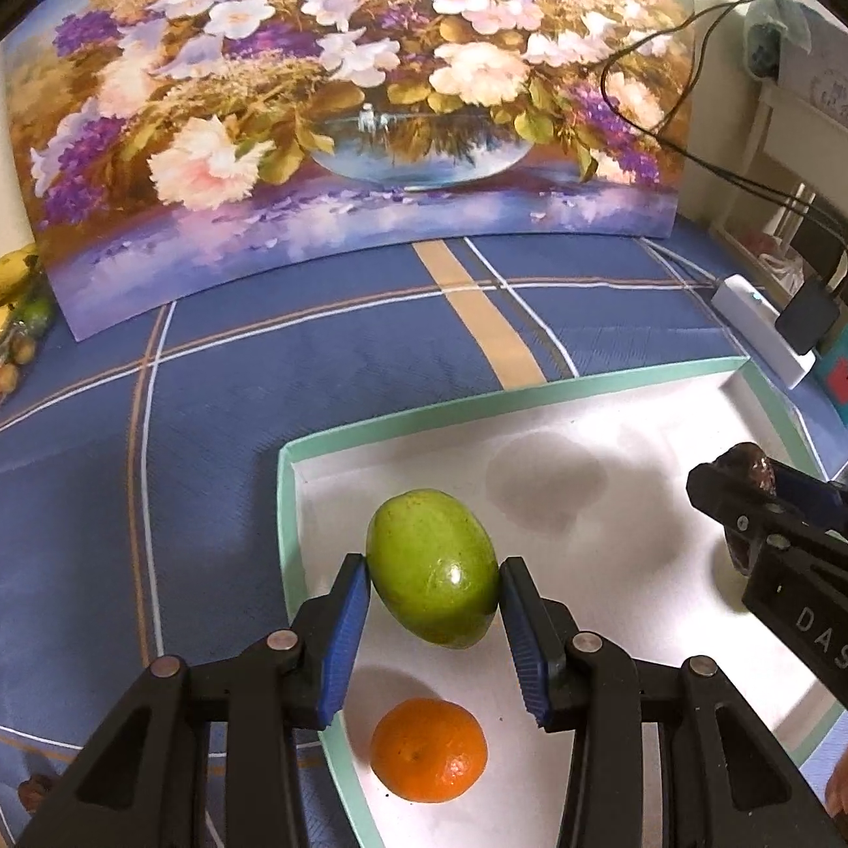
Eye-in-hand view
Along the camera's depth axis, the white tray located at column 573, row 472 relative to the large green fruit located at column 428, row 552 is farther.
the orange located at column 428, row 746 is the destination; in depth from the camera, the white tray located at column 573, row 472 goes closer
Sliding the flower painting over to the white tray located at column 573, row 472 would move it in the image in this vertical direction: down.
